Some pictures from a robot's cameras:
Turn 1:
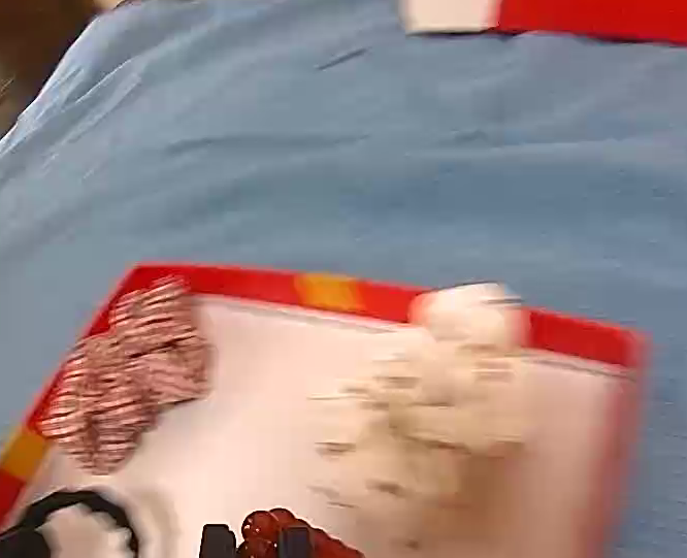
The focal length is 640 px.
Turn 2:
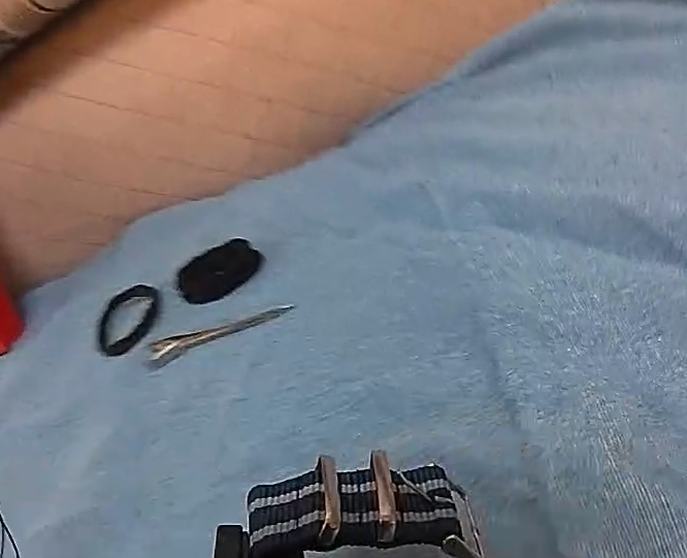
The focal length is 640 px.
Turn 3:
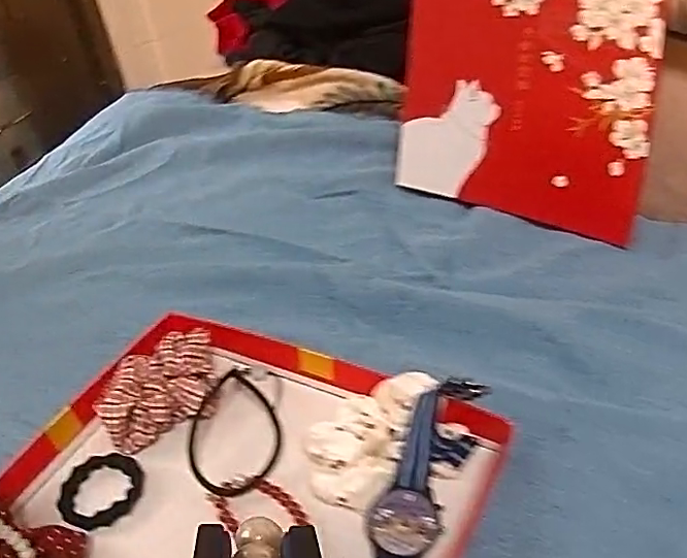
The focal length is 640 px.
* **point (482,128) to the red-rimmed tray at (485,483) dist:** 0.339 m
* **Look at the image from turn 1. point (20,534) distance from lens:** 0.193 m
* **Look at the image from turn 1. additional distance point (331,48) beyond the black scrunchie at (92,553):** 0.237 m
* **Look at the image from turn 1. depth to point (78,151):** 0.546 m
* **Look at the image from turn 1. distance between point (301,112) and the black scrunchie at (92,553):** 0.313 m
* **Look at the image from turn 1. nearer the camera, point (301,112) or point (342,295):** point (342,295)
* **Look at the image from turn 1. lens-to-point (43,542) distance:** 0.199 m
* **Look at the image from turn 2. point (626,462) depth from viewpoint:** 0.187 m
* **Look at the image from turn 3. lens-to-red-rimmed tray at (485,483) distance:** 0.343 m
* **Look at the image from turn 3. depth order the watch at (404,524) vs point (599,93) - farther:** point (599,93)
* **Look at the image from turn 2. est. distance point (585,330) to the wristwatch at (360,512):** 0.156 m
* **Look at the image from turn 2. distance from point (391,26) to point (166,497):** 0.334 m
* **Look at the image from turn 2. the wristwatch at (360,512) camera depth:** 0.104 m
